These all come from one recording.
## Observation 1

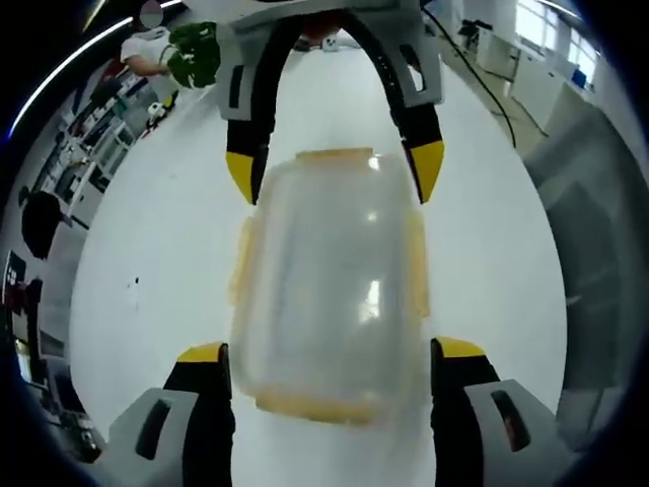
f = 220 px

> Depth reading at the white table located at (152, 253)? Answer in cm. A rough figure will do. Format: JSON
{"estimate_cm": 25}
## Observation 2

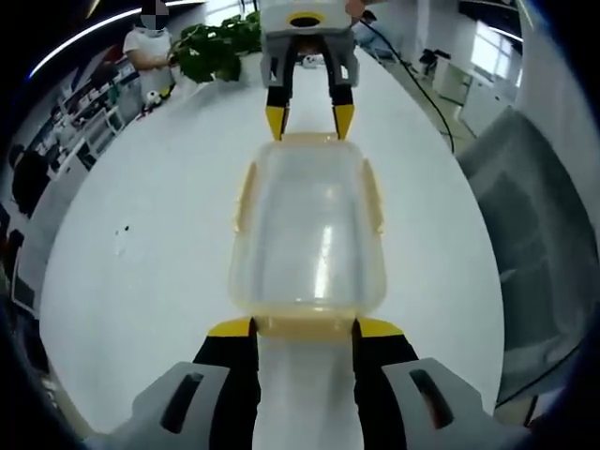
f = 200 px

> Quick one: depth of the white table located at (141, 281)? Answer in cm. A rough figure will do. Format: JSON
{"estimate_cm": 20}
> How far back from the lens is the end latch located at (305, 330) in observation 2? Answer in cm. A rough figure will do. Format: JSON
{"estimate_cm": 11}
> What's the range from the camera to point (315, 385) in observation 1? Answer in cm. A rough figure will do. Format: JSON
{"estimate_cm": 15}
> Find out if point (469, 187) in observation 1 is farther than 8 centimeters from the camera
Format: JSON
{"estimate": true}
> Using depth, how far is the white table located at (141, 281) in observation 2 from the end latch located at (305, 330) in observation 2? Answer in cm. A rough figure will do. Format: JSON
{"estimate_cm": 24}
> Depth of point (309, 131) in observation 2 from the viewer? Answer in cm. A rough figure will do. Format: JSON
{"estimate_cm": 33}
